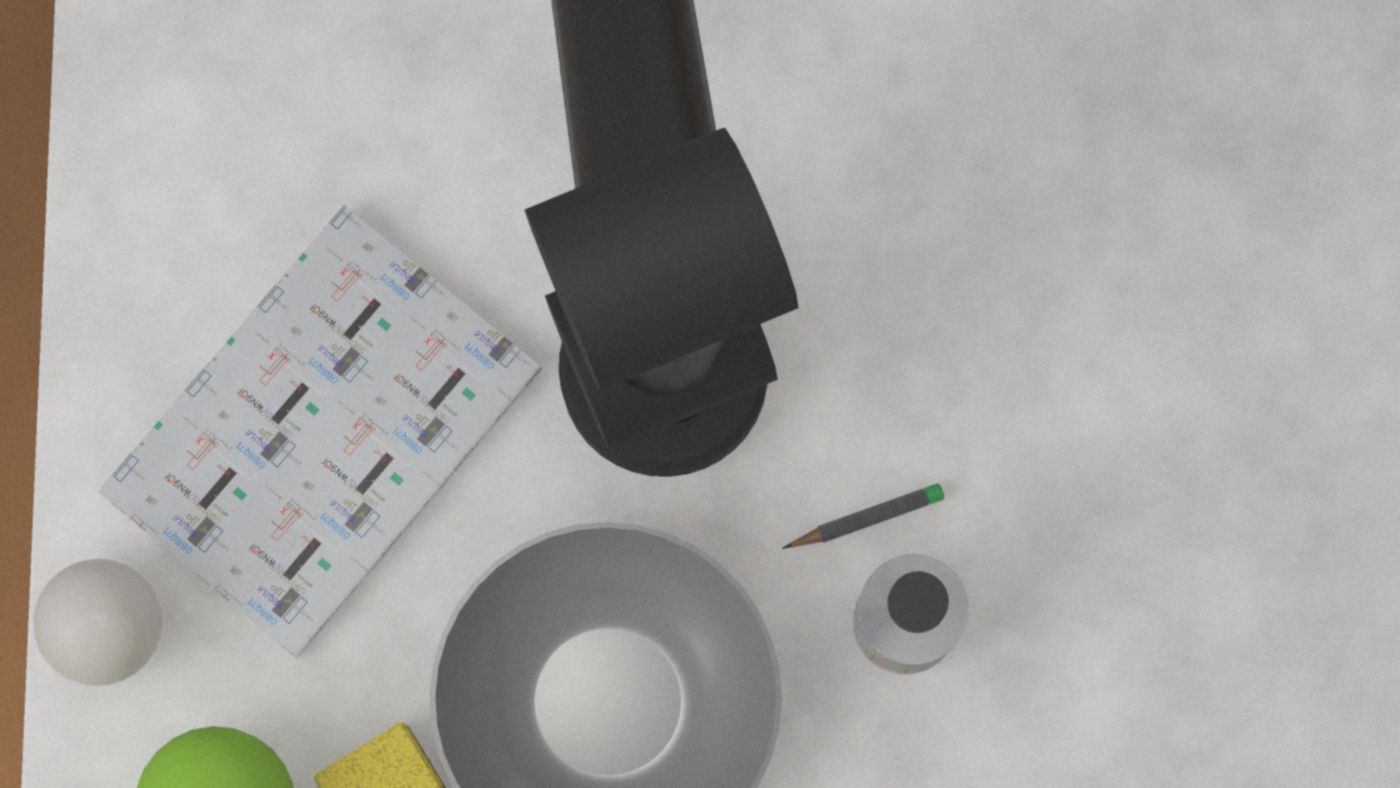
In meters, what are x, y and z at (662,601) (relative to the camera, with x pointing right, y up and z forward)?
(-0.020, -0.110, 1.794)

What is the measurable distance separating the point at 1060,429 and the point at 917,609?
185 millimetres

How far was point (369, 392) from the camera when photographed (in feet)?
5.94

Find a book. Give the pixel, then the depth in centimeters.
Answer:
[320,431], 180.7 centimeters

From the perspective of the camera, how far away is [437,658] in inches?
69.24

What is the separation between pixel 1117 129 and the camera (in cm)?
184.3

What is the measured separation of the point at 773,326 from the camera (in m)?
1.83

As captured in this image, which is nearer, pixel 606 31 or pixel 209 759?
pixel 606 31

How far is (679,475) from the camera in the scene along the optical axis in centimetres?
181.0

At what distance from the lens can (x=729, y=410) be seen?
178.5 centimetres

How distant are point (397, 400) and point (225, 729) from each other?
200 mm

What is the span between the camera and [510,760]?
5.846 feet

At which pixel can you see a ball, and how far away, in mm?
(97,622), 1738 mm

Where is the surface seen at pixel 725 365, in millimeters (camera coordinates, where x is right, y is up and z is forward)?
(13, 14, 1673)

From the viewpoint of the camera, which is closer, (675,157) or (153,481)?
(675,157)

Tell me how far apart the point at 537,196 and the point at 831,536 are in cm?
24.5

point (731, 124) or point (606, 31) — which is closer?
point (606, 31)

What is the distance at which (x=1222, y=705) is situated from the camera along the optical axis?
1795 millimetres

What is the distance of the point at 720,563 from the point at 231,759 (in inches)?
11.05
